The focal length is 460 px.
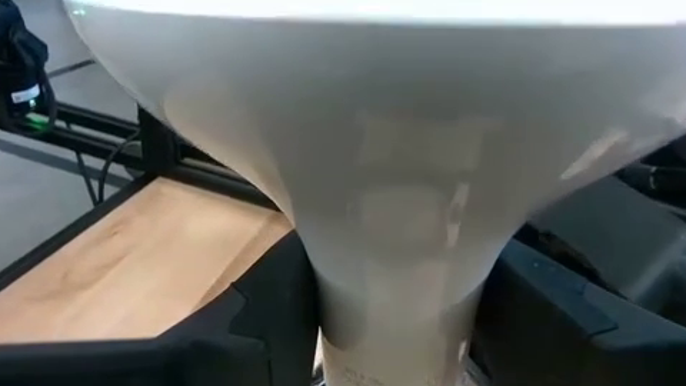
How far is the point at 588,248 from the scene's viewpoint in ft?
0.452

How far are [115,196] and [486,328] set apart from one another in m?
0.550

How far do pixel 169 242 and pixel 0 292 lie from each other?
14.5 cm

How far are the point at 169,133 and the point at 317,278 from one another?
0.530m

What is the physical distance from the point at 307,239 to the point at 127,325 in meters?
0.388

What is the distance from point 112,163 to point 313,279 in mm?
606

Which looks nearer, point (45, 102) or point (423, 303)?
point (423, 303)

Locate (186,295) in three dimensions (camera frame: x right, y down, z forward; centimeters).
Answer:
(-14.4, 9.4, 43.8)

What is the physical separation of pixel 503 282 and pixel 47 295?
0.449 metres

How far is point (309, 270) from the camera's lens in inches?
3.33

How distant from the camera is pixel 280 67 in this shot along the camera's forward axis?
4.5cm

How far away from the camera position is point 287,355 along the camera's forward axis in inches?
2.85

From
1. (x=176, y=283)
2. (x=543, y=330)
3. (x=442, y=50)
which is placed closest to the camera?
(x=442, y=50)

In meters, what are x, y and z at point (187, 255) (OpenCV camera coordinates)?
(-0.158, 0.063, 0.483)

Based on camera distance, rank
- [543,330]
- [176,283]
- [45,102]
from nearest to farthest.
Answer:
[543,330]
[176,283]
[45,102]

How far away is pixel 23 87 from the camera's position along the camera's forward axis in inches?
23.92

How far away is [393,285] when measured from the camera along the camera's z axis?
71 millimetres

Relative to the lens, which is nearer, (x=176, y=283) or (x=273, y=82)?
(x=273, y=82)

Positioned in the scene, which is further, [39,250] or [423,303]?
[39,250]

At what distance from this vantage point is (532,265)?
0.264 feet

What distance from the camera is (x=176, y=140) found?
58.2cm

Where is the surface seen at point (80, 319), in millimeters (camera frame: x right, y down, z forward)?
(-220, 106, 401)

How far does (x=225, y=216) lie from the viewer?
0.547 metres
